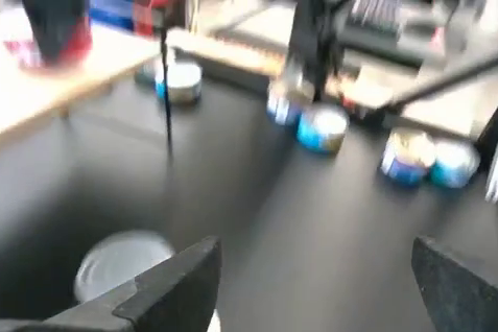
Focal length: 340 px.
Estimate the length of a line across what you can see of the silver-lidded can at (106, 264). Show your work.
True span ≈ 10.6 cm
Endpoints: (74, 283), (159, 235)
Apparent span = √((159 - 74)² + (283 - 235)²) = 98 px
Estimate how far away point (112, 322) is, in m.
0.056
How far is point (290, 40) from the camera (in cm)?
62.0
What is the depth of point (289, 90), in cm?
66.3
